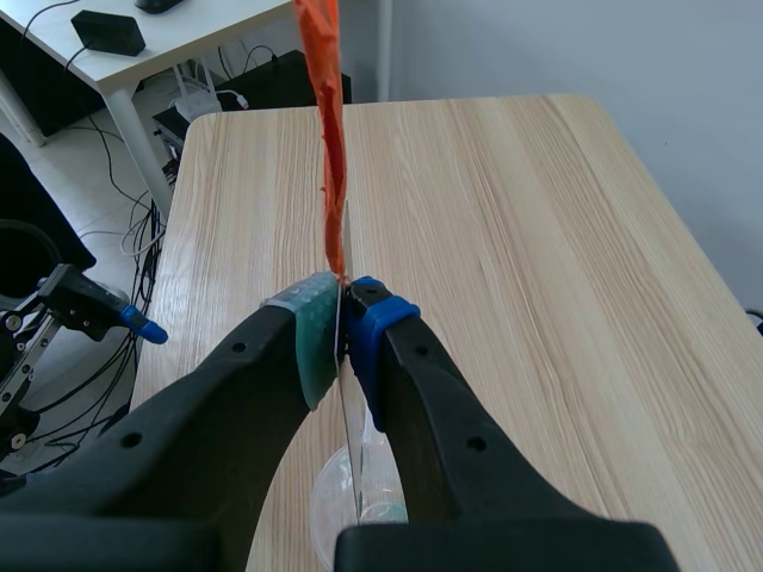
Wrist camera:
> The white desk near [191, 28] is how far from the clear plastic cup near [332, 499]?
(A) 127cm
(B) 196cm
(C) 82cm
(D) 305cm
(C)
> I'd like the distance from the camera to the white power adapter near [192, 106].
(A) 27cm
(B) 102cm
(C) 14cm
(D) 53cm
(B)
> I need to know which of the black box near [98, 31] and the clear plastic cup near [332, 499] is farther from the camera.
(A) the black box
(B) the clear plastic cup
(A)
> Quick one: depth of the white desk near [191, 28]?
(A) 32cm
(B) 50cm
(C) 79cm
(C)
